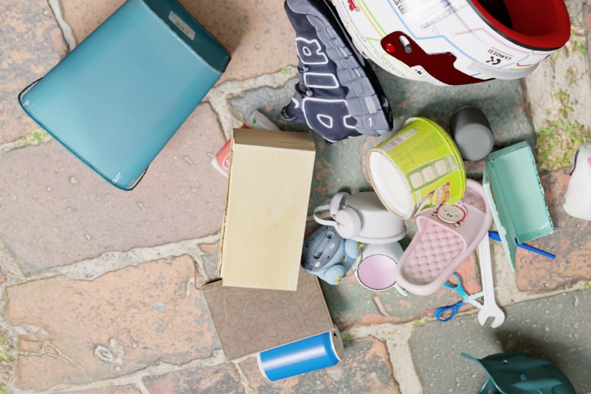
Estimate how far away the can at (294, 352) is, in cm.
128.2
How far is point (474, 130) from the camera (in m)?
1.028
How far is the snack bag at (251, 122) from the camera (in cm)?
112.2
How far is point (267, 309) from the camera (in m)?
1.219
